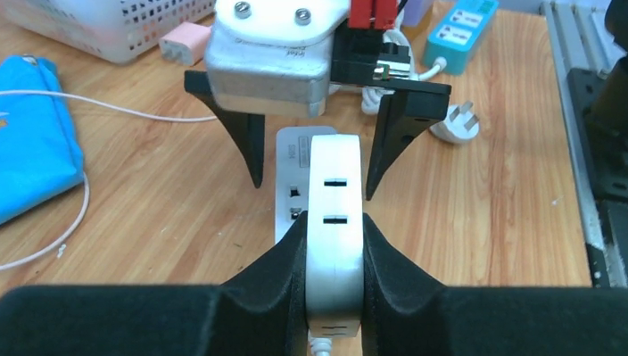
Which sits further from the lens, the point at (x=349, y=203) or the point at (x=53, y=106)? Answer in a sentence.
It would be the point at (x=53, y=106).

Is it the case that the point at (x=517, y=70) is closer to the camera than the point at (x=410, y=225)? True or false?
false

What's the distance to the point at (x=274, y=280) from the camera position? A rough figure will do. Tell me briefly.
Roughly 8 centimetres.

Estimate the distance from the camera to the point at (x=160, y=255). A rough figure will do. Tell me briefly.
Depth: 27 centimetres.

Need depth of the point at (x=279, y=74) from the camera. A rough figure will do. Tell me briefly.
Roughly 13 centimetres from the viewpoint.

